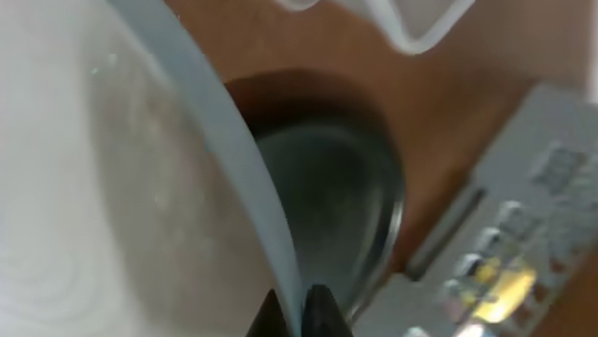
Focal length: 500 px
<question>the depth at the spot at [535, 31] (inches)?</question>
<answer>22.0 in.</answer>
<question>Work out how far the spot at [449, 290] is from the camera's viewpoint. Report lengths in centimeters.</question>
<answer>The depth is 60.0 cm.</answer>
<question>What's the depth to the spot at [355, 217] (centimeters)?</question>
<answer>Roughly 48.9 cm from the viewpoint.</answer>
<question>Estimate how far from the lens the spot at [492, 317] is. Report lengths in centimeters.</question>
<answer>About 70.9 cm from the camera.</answer>
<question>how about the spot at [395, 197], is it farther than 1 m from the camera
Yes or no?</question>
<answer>No</answer>
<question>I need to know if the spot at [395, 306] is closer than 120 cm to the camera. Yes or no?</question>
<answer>Yes</answer>
